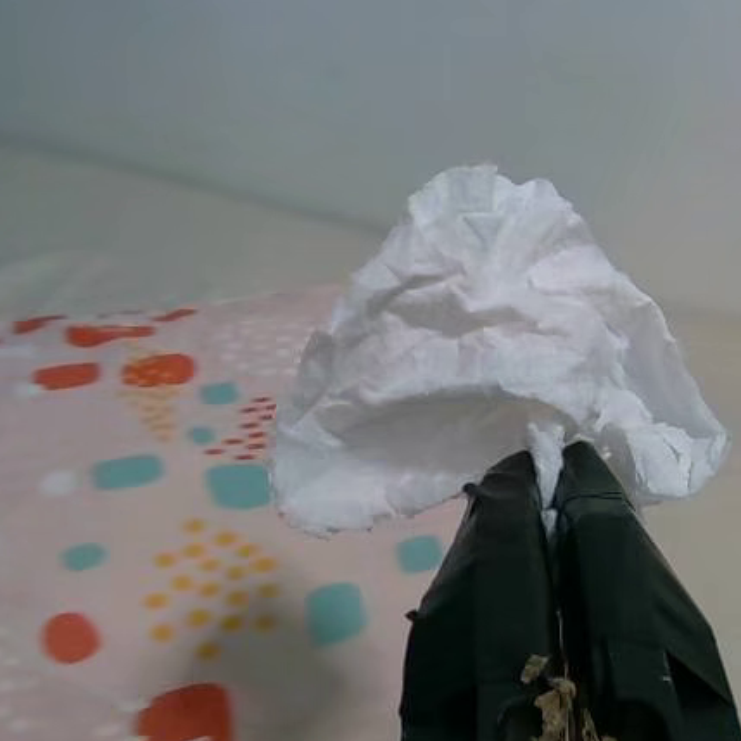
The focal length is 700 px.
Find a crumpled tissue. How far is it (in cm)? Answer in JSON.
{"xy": [498, 361], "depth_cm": 11.5}
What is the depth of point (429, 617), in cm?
7.3
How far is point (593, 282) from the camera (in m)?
0.13
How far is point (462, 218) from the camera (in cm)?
13.0
